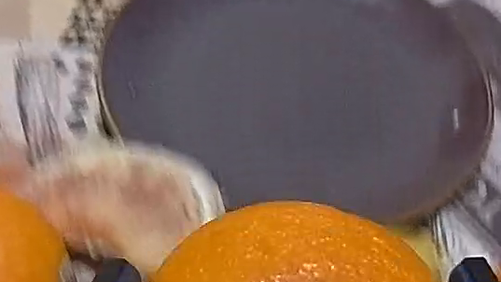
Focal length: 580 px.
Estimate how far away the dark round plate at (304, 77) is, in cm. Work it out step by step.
Real size ≈ 19.4 cm
Opposite edges: (100, 65), (491, 100)
Apparent size = √((491 − 100)² + (100 − 65)²) = 393 px
Distance = focal length × real size ÷ apparent size = 580 × 19.4 ÷ 393 = 28.6 cm
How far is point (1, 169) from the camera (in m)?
0.224
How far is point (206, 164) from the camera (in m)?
0.243
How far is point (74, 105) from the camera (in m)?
0.253
